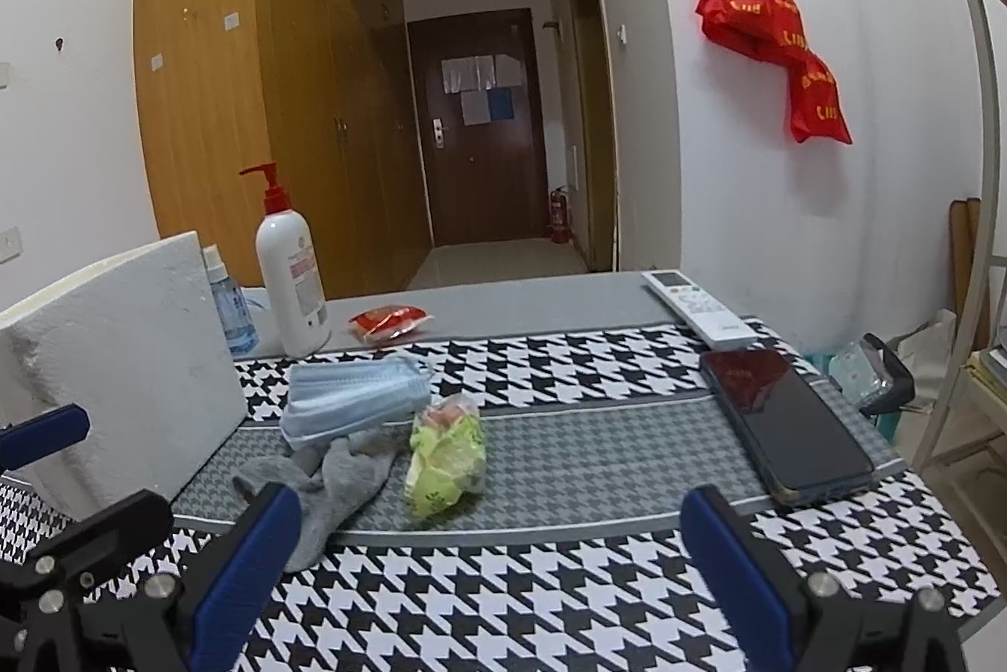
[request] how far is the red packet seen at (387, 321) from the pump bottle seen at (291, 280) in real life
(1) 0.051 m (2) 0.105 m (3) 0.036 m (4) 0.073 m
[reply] 2
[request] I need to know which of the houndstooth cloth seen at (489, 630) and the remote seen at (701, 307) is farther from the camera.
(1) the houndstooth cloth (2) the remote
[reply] 2
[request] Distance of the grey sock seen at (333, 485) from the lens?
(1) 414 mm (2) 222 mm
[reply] 2
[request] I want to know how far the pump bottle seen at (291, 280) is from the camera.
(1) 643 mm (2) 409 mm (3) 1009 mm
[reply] 2
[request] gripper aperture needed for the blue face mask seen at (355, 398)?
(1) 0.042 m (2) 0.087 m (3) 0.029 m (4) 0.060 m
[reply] 1
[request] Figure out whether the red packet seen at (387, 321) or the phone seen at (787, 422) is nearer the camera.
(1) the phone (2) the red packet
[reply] 1
